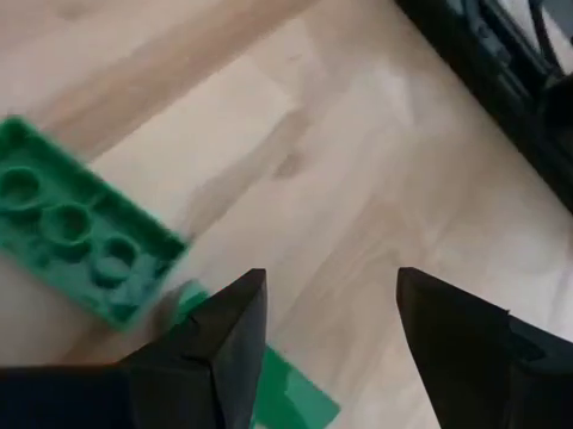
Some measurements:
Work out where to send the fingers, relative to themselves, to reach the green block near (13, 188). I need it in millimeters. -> 91 millimetres left, 25 millimetres up and 9 millimetres forward, gripper frame.
